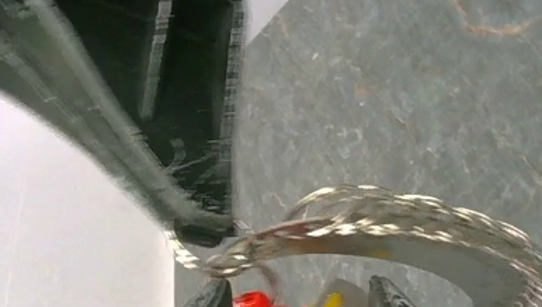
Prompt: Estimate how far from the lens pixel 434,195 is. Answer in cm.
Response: 56.6

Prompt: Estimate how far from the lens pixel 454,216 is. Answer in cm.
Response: 16.2

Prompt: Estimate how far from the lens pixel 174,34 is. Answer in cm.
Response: 19.0

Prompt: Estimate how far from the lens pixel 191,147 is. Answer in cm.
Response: 16.3

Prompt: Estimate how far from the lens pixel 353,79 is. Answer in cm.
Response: 73.5

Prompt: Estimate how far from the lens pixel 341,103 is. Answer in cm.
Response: 73.7

